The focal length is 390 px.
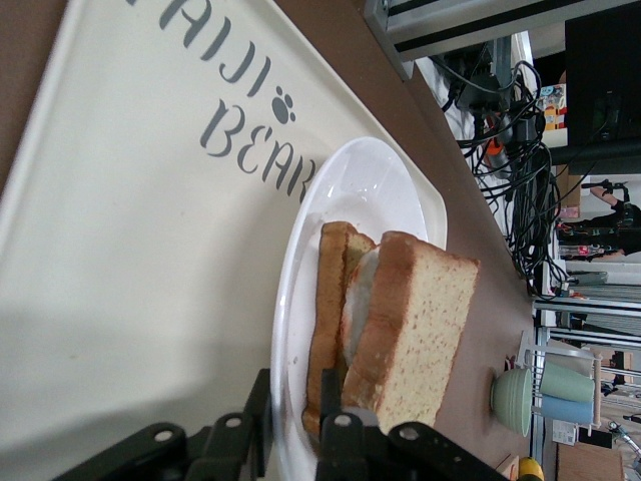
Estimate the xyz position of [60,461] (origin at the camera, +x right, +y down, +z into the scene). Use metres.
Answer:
(-0.083, 0.068, 0.122)

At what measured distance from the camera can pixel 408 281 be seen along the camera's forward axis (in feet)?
0.594

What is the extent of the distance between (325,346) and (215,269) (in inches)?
2.66

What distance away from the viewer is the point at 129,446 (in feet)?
0.343

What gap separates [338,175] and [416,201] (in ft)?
0.285

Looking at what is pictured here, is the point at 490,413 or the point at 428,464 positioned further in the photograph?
the point at 490,413

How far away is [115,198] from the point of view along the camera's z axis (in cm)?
13.6

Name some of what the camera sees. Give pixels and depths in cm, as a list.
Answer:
- top slice [421, 342]: 19.7 cm

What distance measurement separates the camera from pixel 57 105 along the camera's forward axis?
0.120m

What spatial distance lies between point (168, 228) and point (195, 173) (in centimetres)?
2.7

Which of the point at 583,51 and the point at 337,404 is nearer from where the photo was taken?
the point at 337,404

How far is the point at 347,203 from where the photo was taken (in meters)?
0.234

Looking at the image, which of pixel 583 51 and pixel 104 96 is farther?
pixel 583 51

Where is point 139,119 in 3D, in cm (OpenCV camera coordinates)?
(-6.8, -4.6, 14.2)

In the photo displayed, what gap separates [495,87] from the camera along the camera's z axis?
487 mm

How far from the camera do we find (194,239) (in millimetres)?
164

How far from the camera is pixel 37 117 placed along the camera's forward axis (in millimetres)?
115

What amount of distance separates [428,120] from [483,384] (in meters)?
0.460
